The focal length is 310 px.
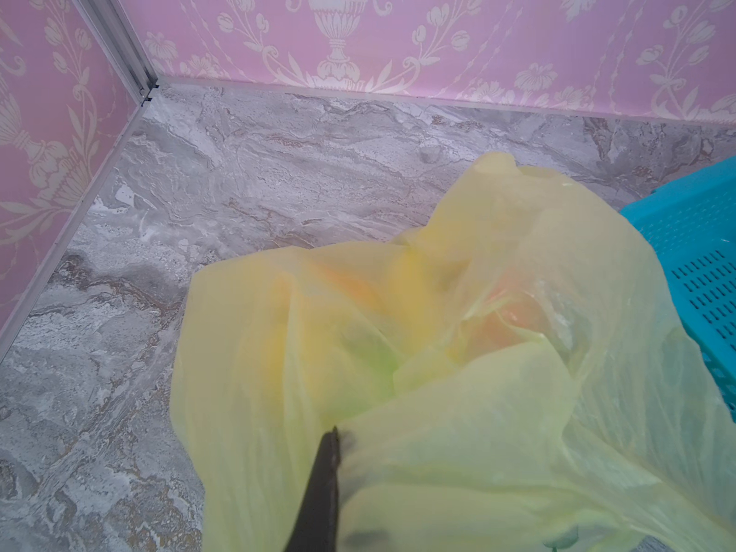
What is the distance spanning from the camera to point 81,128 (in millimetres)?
393

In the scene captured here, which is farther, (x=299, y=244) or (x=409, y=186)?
(x=409, y=186)

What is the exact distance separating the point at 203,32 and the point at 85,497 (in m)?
0.532

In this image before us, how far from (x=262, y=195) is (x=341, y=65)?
232 millimetres

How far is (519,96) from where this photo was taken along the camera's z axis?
1.548 feet

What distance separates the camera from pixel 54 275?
30.8 centimetres

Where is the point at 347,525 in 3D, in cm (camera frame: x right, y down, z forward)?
(-0.5, 4.7, 6.3)

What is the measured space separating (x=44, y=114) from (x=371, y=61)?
0.430 metres

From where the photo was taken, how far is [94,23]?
1.264ft

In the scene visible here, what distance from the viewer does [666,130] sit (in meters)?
0.453

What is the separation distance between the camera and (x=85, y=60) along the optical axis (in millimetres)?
387

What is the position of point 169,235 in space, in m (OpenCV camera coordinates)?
(-0.230, -0.044, 0.339)

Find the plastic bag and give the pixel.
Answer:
(475,382)

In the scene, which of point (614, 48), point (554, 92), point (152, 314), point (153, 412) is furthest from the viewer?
point (554, 92)

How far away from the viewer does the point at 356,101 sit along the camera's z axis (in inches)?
17.63

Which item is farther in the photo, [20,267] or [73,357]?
[20,267]

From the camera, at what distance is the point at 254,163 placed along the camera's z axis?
39.0 cm

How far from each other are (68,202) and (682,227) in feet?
2.324
